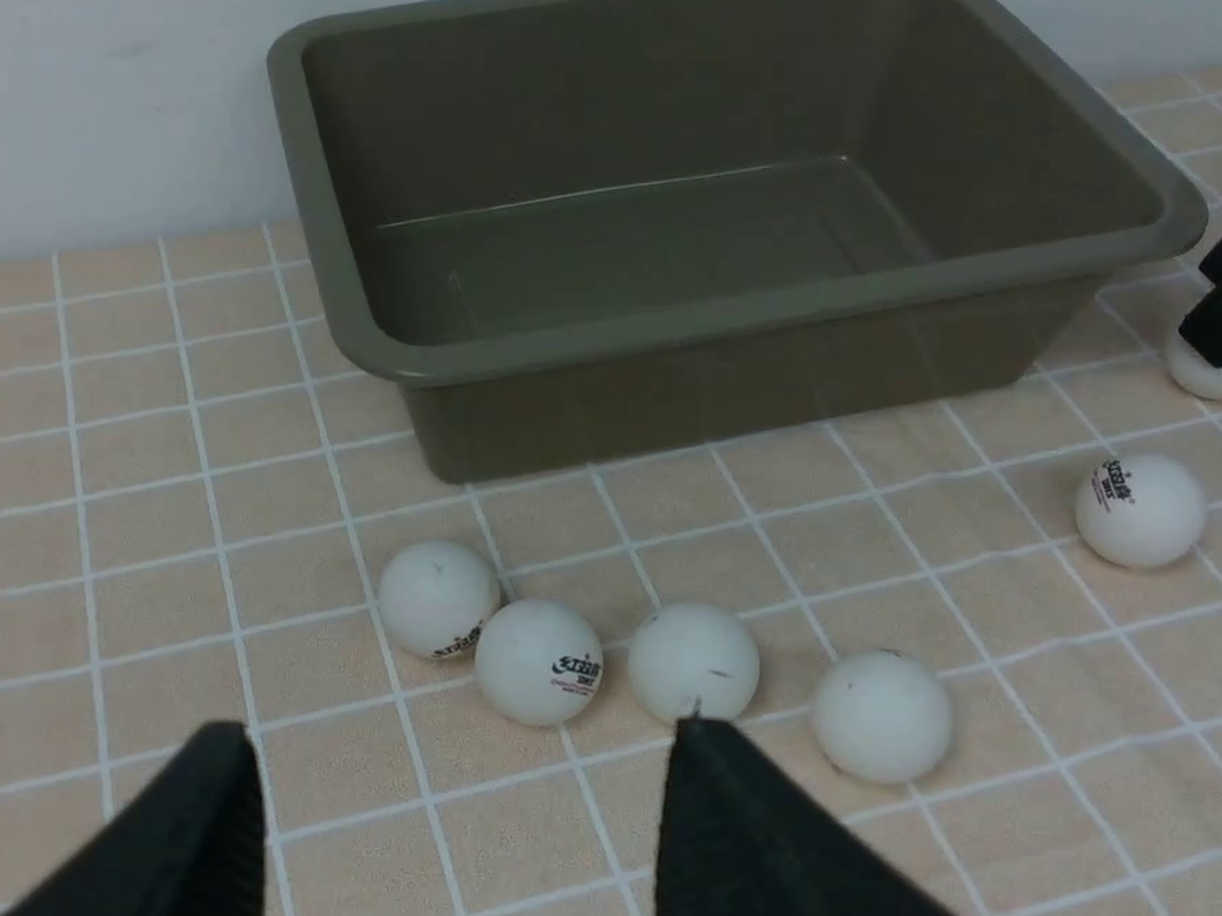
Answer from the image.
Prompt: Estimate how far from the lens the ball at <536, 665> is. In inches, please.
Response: Around 14.8 inches.

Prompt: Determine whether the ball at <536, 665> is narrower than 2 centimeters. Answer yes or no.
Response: no

